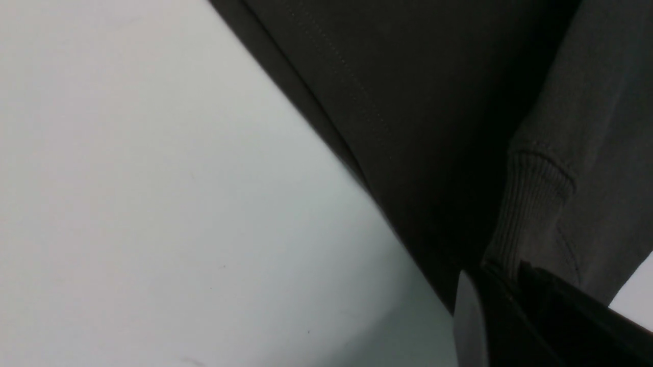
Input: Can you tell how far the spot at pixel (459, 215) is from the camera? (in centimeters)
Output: About 22.6 cm
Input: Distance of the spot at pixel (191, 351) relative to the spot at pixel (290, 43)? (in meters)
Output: About 0.154 m
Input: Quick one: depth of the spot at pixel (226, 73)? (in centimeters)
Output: About 22.3 cm
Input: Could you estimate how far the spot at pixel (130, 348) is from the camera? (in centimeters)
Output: About 21.5 cm
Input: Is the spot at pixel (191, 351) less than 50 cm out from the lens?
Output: Yes
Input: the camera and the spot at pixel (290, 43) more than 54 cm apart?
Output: No
